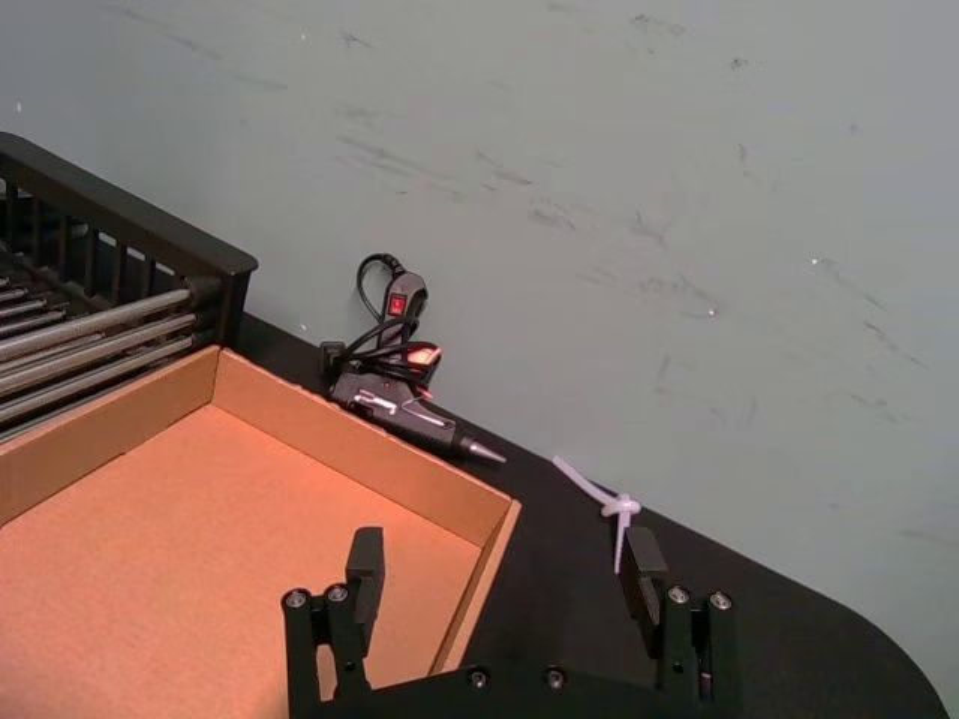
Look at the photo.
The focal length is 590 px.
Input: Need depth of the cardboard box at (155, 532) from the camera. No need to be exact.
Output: Along the camera's viewing axis, the cardboard box at (155, 532) is 0.27 metres out.
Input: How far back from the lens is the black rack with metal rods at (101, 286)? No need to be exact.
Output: The z-distance from the camera to the black rack with metal rods at (101, 286) is 0.38 metres.
